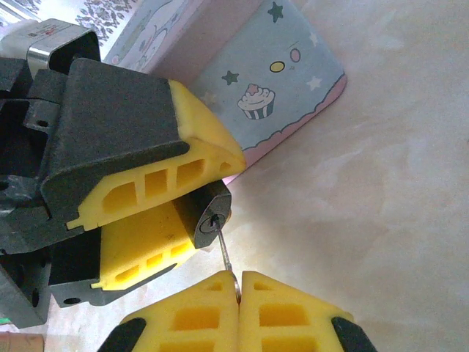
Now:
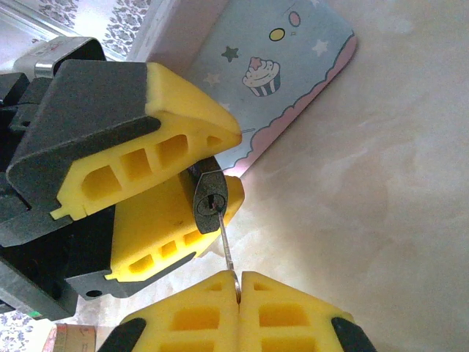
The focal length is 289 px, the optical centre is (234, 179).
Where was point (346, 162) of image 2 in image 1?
[341, 159]
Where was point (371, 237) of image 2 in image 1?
[367, 227]
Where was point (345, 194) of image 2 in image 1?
[340, 188]
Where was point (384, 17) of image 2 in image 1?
[377, 35]
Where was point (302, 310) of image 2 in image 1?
on the gripper
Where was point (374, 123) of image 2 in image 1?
[369, 125]
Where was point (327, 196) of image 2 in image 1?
[322, 190]
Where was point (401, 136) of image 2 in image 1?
[396, 137]
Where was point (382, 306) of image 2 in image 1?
[379, 289]
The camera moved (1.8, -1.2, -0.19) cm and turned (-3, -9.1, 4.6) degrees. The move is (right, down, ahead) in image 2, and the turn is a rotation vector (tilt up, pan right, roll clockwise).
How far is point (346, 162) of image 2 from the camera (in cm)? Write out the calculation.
Match in image 1: (341, 159)
Lens distortion: small
Without the rotation = (341, 159) rotated by (3, 9.1, -4.6) degrees = (395, 130)
Disparity in x = 395 − 346 = 49 px
Pixels from centre = 395 − 234 = 161 px
Depth = (focal length × move right − pixels from centre × move ahead) / disparity = (289 × 1.8 − 161 × (-0.19)) / 49 = (520.2 − (-30.59)) / 49 = 550.79 / 49 = 11.2 cm
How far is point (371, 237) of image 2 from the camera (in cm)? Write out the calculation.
Match in image 1: (367, 227)
Lens distortion: small
Without the rotation = (367, 227) rotated by (3, 9.1, -4.6) degrees = (430, 202)
Disparity in x = 430 − 371 = 59 px
Pixels from centre = 430 − 234 = 196 px
Depth = (focal length × move right − pixels from centre × move ahead) / disparity = (289 × 1.8 − 196 × (-0.19)) / 59 = (520.2 − (-37.24)) / 59 = 557.44 / 59 = 9.4 cm
